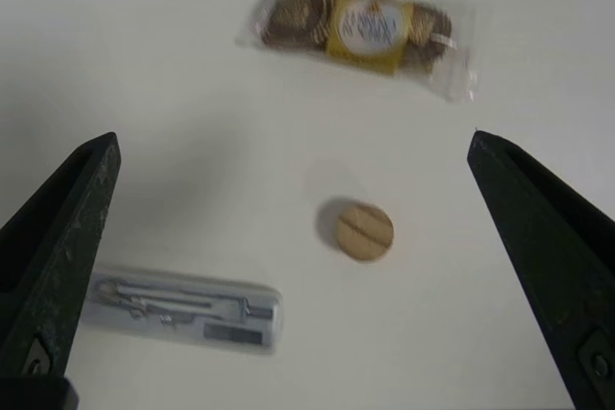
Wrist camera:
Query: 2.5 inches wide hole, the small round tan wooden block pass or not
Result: Yes.
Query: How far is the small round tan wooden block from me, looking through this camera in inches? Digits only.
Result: 10.4
